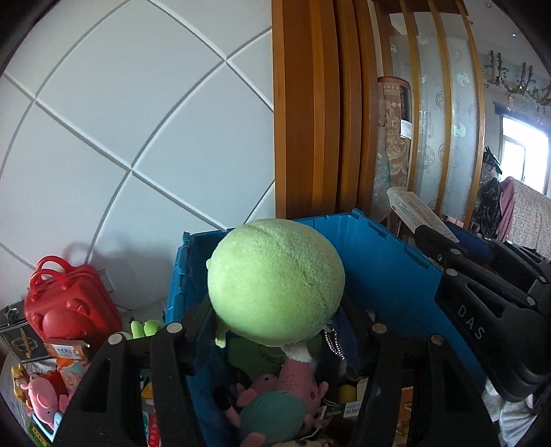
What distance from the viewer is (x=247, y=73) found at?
0.514m

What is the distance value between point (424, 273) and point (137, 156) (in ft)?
2.234

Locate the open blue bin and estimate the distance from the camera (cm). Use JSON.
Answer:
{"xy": [389, 272], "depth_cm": 36.9}

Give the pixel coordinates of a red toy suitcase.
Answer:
(69, 303)

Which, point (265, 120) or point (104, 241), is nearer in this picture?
point (104, 241)

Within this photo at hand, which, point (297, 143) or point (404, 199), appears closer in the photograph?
point (404, 199)

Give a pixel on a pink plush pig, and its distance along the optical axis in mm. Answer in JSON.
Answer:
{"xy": [296, 382], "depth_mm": 265}

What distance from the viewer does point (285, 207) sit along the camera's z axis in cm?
66.9

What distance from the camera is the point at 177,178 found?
53.3 cm

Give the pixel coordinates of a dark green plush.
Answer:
(272,416)

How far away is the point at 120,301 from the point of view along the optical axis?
525 mm

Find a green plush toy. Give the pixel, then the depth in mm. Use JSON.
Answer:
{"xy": [276, 282], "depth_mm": 76}

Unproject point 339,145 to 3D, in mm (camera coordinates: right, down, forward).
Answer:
(237, -317, 702)

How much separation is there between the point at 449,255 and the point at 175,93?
2.069ft

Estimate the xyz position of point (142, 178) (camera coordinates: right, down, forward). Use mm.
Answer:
(-351, -143, 472)

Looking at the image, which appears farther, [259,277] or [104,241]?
[104,241]

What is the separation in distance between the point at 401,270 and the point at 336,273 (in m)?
0.331

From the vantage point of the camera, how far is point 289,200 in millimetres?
662

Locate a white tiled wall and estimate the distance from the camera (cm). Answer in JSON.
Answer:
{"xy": [138, 120], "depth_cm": 40.3}

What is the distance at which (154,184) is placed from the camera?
0.498 meters

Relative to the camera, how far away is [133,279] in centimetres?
53.8

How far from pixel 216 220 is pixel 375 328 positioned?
0.633 metres

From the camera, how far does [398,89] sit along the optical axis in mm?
727
